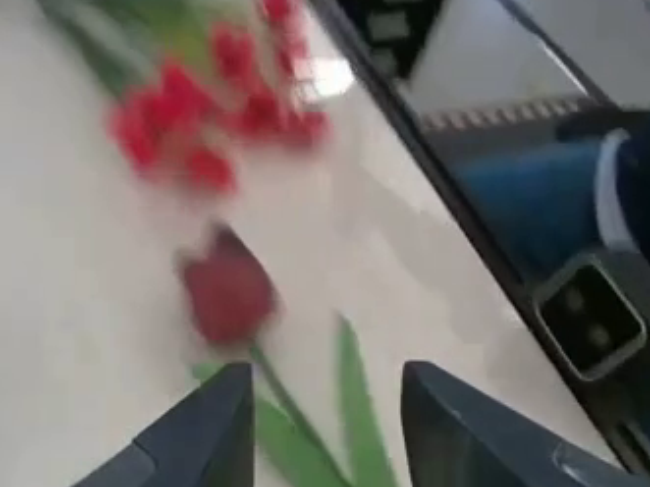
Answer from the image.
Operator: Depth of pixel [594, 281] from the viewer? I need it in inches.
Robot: 11 in
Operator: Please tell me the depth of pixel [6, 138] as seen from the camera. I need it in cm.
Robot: 31 cm
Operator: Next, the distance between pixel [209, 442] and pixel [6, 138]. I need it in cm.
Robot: 29 cm
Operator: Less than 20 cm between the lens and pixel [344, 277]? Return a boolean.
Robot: false
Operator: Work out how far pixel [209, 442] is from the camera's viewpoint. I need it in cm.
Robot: 7 cm
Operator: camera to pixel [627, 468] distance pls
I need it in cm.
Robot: 29 cm
